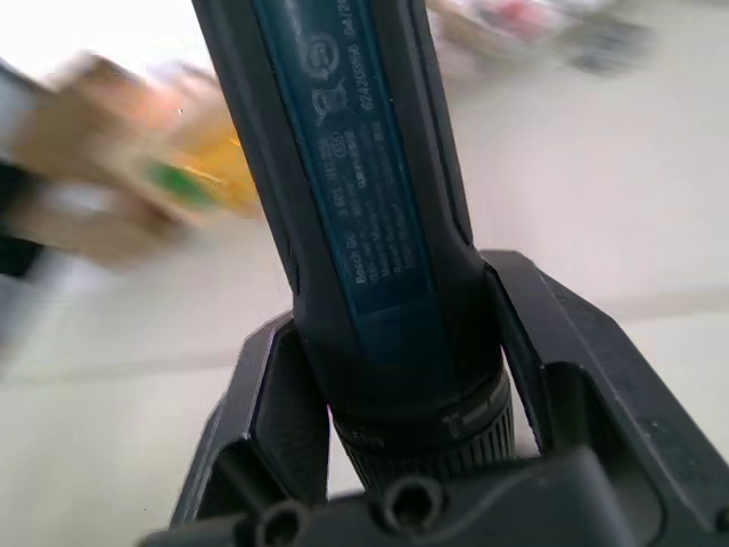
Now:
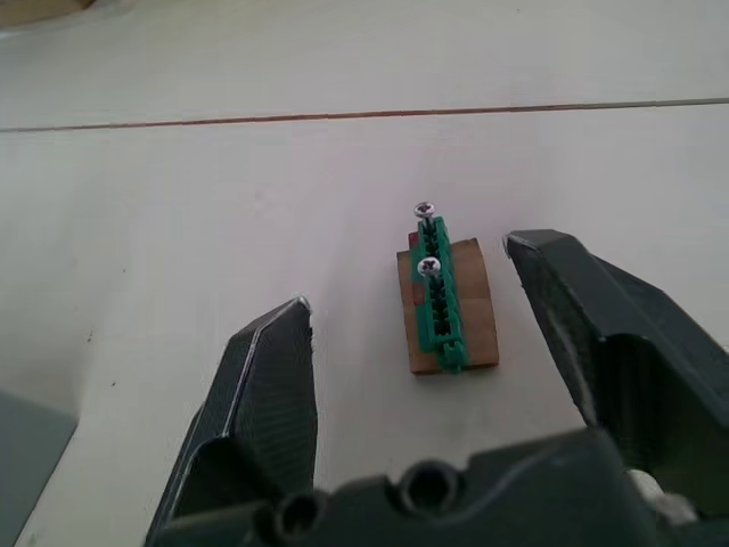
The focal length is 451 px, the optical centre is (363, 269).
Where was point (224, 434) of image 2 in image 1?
on the gripper
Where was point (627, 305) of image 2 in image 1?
on the gripper
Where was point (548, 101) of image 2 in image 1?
hidden
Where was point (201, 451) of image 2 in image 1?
on the gripper
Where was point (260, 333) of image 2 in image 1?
on the gripper
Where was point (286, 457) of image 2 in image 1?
on the gripper
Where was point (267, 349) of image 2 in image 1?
on the gripper
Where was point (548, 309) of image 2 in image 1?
on the gripper
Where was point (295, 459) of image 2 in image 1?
on the gripper
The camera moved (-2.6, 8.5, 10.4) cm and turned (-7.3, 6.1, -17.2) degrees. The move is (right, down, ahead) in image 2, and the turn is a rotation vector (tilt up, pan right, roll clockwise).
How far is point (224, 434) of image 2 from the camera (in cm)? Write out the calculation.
In image 1: it moves with the camera, so can't triangulate
Depth by eye ≈ 6.3 cm
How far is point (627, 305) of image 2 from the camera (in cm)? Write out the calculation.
In image 1: it moves with the camera, so can't triangulate
Depth by eye ≈ 6.5 cm
